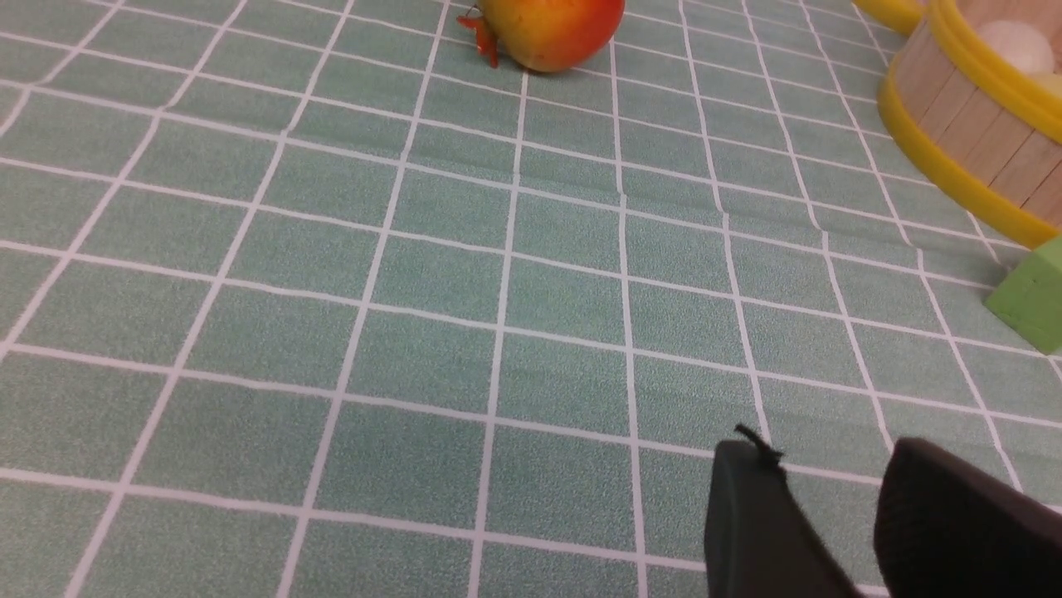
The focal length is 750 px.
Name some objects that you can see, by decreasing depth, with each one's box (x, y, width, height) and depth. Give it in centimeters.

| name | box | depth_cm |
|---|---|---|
| white egg | [977, 20, 78, 55] | 40.7 |
| wooden basket | [879, 0, 183, 248] | 38.5 |
| green block | [985, 236, 77, 119] | 33.0 |

